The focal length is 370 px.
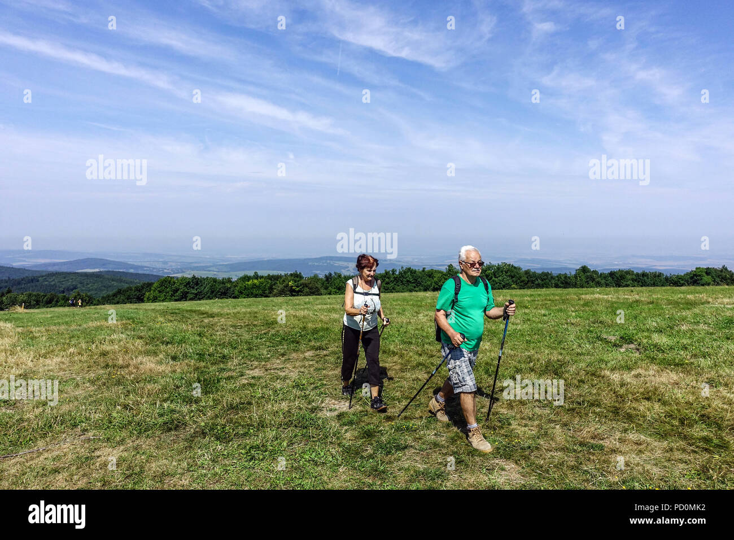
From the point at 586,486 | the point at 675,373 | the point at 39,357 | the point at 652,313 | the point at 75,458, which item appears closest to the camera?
the point at 586,486

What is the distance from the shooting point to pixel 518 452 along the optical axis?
559cm

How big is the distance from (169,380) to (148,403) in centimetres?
160

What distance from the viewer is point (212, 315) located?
2098 centimetres

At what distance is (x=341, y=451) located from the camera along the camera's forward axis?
5.77 m

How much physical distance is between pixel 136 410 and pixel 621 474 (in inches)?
331

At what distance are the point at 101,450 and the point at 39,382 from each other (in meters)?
4.96

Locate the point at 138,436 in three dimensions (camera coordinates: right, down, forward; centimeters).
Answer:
(-396, 288, 634)

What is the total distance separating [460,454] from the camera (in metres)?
5.57

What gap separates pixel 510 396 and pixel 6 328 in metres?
21.1

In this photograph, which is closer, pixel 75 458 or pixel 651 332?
pixel 75 458

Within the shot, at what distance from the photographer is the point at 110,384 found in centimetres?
901

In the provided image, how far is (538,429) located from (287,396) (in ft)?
16.8

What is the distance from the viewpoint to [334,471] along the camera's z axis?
17.1 ft

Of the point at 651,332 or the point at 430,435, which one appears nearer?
the point at 430,435

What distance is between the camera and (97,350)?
11.8 metres

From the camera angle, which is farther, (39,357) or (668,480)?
(39,357)

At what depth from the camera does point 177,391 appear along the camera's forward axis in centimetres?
852

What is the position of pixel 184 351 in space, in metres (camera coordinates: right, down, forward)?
(-6.02, 2.69, 12.05)

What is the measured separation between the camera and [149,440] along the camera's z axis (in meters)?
6.18

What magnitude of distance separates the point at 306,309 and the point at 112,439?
16.6 meters

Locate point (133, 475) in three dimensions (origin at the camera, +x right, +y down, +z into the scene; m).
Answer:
(-3.28, 2.88, 5.13)

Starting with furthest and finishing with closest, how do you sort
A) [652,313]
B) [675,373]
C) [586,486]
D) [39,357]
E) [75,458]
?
[652,313] → [39,357] → [675,373] → [75,458] → [586,486]
